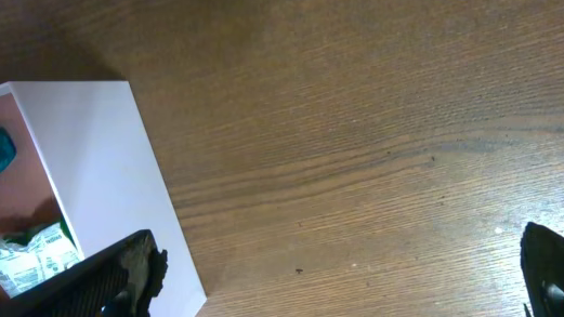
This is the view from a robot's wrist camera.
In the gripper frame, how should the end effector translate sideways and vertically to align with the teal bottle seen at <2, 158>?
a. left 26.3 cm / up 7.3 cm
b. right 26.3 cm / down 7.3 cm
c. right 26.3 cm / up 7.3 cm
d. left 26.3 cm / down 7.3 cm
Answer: d. left 26.3 cm / down 7.3 cm
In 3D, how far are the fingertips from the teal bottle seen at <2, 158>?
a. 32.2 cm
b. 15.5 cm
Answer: a. 32.2 cm
